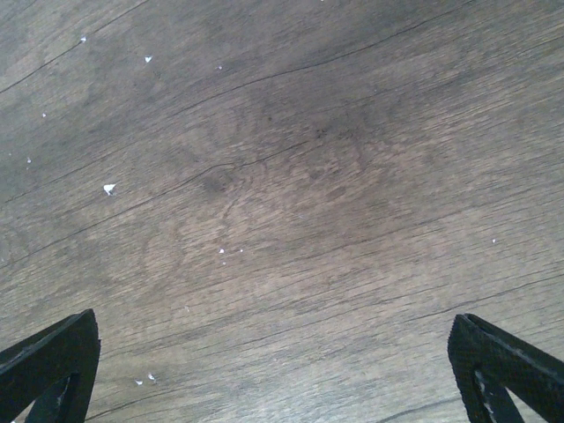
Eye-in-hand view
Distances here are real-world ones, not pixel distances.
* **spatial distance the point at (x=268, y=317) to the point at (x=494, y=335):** 13.0 centimeters
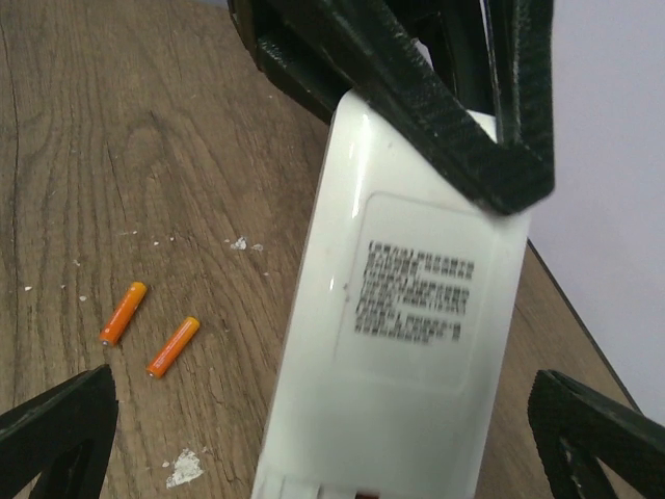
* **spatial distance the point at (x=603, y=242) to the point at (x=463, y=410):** 48.3 centimeters
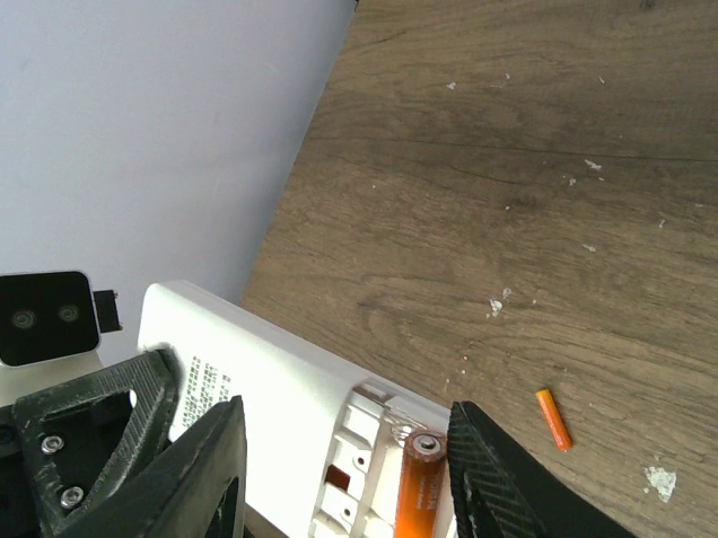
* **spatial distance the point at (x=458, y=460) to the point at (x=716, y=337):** 28.6 centimeters
